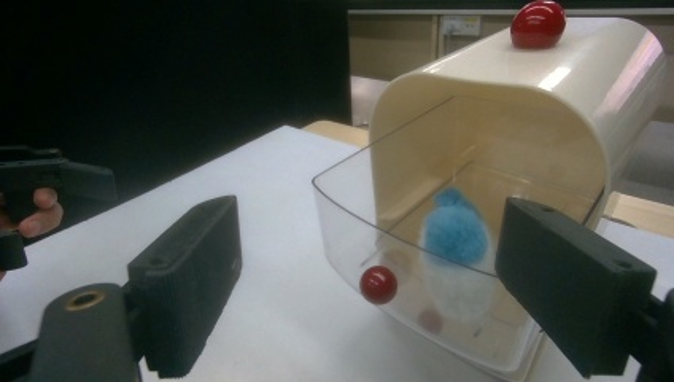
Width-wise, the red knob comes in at 0.016 m.
